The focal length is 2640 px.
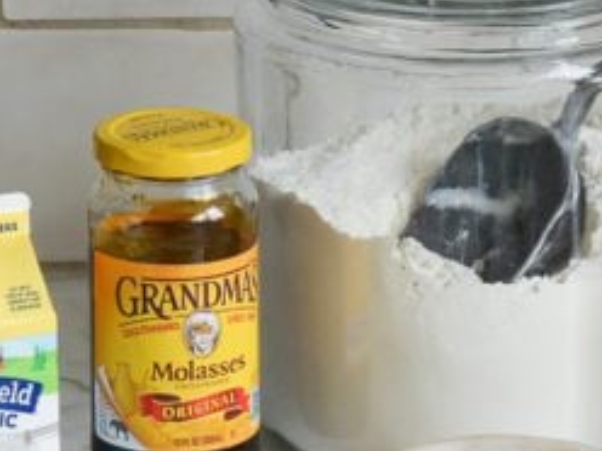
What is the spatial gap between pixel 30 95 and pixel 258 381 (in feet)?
1.24

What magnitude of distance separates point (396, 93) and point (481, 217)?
0.27ft

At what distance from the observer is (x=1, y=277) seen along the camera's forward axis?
53.2 inches

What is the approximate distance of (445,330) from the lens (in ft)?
4.65

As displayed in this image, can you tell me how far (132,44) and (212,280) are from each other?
0.38 metres

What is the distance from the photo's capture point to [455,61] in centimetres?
141

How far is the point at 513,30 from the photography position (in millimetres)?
1402

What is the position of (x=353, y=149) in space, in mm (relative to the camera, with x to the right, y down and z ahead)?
(29, -42, 1453)

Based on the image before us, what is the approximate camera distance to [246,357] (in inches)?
54.2

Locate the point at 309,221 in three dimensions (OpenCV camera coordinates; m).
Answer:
(0.00, 0.00, 1.44)

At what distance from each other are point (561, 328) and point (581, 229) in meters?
0.06

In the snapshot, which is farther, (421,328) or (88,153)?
(88,153)

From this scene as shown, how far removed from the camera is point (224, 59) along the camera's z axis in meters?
1.71

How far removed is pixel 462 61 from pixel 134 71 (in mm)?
352

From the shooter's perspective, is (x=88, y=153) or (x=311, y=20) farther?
(x=88, y=153)

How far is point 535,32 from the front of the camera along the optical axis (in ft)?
4.62

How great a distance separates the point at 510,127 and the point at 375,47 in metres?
0.08

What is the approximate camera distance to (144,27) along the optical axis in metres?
1.70

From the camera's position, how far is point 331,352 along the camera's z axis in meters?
1.46

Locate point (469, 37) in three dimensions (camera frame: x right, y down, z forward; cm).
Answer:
(9, -10, 141)
